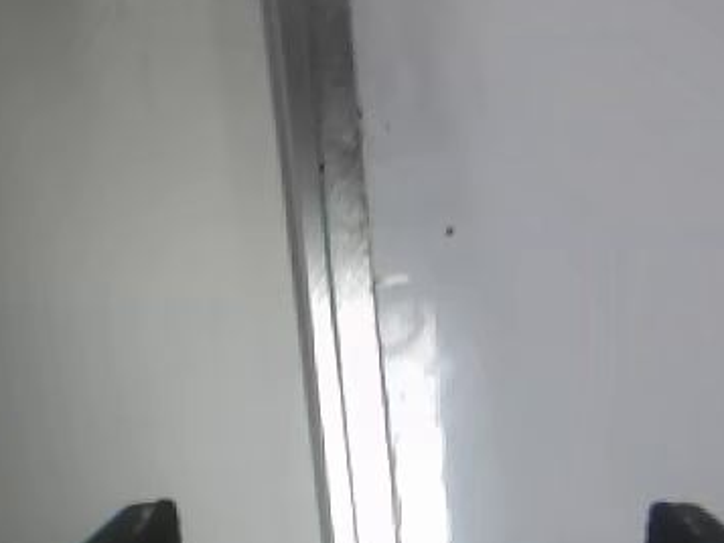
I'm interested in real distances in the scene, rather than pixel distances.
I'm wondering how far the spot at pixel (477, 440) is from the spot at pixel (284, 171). 8.9 cm
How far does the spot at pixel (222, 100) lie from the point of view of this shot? 24.4 cm
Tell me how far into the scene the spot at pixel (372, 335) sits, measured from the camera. 25.8 cm
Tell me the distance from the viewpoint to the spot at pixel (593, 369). 26.7 cm
